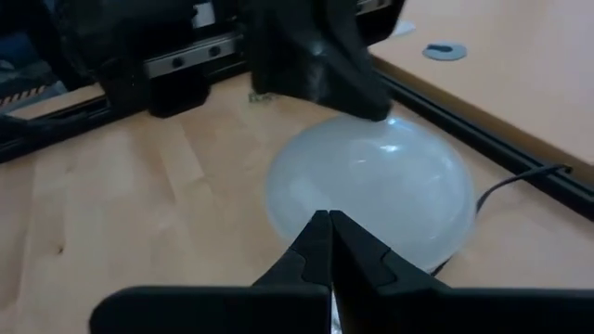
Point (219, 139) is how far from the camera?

About 17.5 in

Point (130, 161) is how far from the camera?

About 17.1 in

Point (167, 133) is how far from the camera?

About 18.6 in

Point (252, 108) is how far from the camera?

About 19.5 in

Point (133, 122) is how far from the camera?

About 19.8 in

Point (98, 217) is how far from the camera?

About 14.4 in

